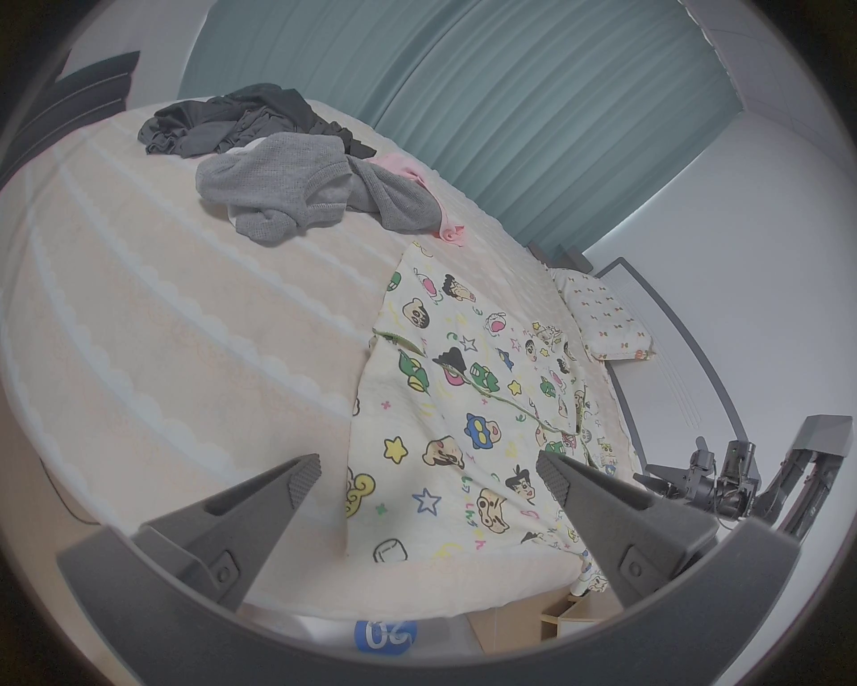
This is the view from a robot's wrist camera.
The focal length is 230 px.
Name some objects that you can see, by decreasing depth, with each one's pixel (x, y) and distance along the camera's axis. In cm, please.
- white patterned pillow: [609, 332]; 87.7 cm
- pink cloth: [399, 164]; 41.0 cm
- white cartoon print blanket: [459, 399]; 25.1 cm
- gray sweater: [288, 183]; 20.0 cm

